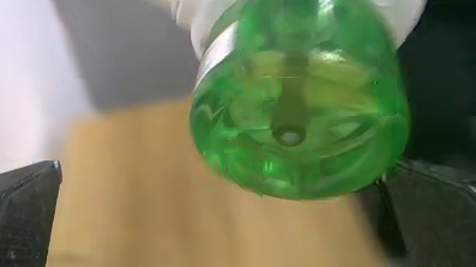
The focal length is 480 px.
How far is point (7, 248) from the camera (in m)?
0.073
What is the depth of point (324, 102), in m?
0.088
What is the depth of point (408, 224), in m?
0.089
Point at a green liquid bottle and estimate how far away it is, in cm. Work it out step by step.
Position in the image: (301, 114)
Edges: (196, 89), (402, 89)
Apparent size = 402 − 196 = 206 px
Real size ≈ 4.0 cm
Depth = focal length × real size ÷ apparent size = 480 × 4.0 ÷ 206 = 9.3 cm
